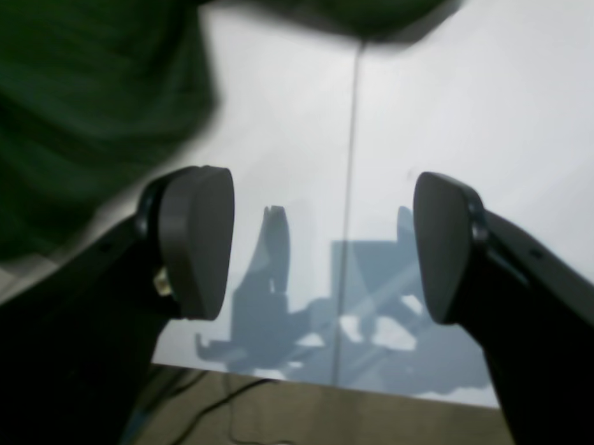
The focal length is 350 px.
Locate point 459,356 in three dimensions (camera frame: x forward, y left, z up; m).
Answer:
(0.192, -0.093, -0.076)

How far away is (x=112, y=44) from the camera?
190 mm

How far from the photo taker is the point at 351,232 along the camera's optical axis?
0.625 ft

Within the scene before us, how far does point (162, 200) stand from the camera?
0.08 m

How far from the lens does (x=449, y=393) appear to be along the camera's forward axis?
19.7 centimetres

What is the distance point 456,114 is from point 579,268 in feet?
0.34

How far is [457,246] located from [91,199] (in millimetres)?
207

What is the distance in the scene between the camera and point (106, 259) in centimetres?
7.2

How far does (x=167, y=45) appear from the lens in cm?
18.9

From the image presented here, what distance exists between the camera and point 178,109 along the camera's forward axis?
0.19m

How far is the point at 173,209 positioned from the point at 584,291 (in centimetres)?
8.3

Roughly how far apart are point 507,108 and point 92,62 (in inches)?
8.50

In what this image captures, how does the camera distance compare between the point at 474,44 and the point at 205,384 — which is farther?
the point at 205,384

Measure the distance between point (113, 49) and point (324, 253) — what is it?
6.15 inches

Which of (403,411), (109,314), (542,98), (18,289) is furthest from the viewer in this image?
(403,411)

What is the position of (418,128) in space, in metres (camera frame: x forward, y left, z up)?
(0.173, -0.062, 0.047)

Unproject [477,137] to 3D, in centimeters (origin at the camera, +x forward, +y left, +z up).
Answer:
(16.9, -9.0, 4.2)

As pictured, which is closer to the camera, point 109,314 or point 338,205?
point 109,314

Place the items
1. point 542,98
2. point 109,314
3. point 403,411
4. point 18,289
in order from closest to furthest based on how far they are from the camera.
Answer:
point 109,314 < point 542,98 < point 18,289 < point 403,411

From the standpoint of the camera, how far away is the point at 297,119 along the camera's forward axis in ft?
0.60

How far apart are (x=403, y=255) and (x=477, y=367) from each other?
7.8 centimetres

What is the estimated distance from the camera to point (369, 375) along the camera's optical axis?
20.4cm
